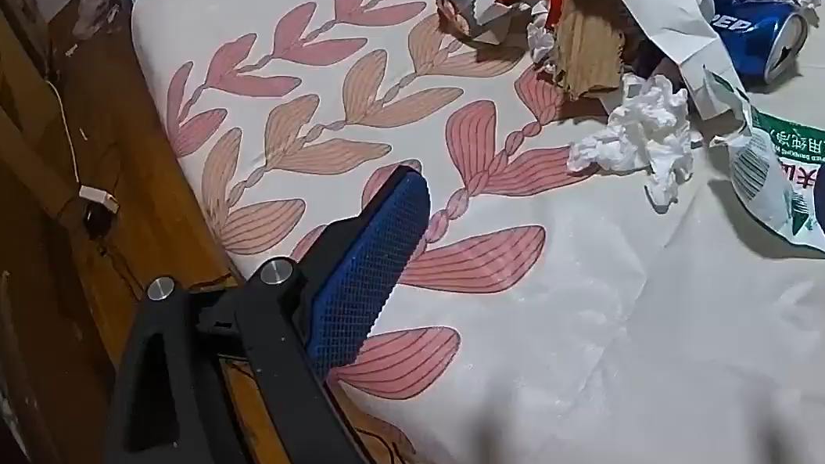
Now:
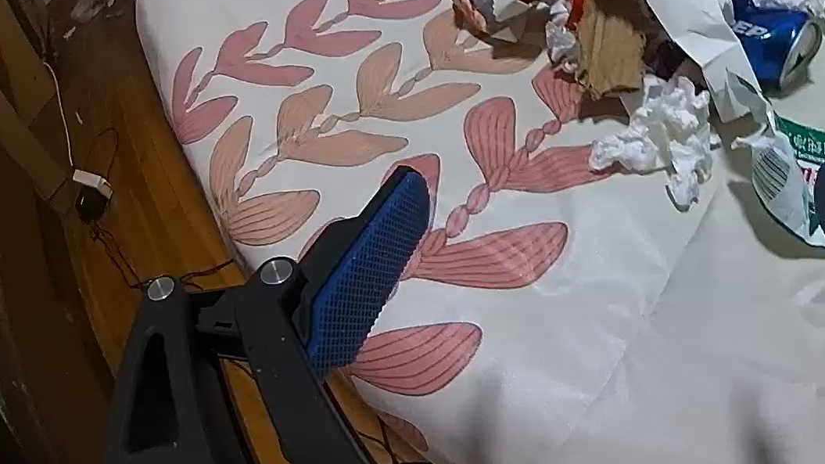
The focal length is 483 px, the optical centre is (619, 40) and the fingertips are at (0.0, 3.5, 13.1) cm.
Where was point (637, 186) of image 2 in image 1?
[615, 187]
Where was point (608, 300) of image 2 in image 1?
[584, 305]
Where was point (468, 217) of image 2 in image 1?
[447, 222]
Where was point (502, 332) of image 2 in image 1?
[479, 337]
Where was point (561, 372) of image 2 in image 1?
[537, 378]
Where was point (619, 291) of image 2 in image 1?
[596, 296]
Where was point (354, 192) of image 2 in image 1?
[338, 200]
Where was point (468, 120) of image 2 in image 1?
[450, 125]
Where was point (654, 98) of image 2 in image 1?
[632, 97]
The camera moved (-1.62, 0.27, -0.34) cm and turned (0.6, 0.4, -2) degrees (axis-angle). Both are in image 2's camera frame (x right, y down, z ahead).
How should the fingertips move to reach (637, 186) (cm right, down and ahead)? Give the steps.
Same point in image 1: (615, 187)
Lens distortion: small
Corrected for the turn = (615, 187) rotated by (-0.6, -0.4, 2) degrees = (606, 192)
Disparity in x = 606 − 637 = -31 px
Pixels from centre = 606 − 619 = -13 px
Depth = (focal length × move right − pixels from centre × move ahead) ÷ disparity = (483 × (-1.62) − (-13) × (-0.34)) ÷ (-31) = (-782.46 − 4.42) ÷ (-31) = -786.88 ÷ (-31) = 25.4 cm
Right of the camera ≈ 1.0 cm
Down from the camera ≈ 7.9 cm
From the fingertips = (right, down, depth) − fingertips = (1.0, 7.9, 25.4) − (0.0, 3.5, 13.1) = (1.0, 4.4, 12.3) cm
Would closing now pinch that exact spot? no
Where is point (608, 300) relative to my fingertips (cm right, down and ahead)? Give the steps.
Same point in image 1: (584, 305)
Lens distortion: too large to triangulate
Depth by eye ≈ 19.8 cm
Right of the camera ≈ -0.5 cm
Down from the camera ≈ 11.9 cm
From the fingertips = (right, down, depth) − fingertips = (-0.5, 11.9, 19.8) − (0.0, 3.5, 13.1) = (-0.5, 8.4, 6.7) cm
Would closing now pinch that exact spot? no
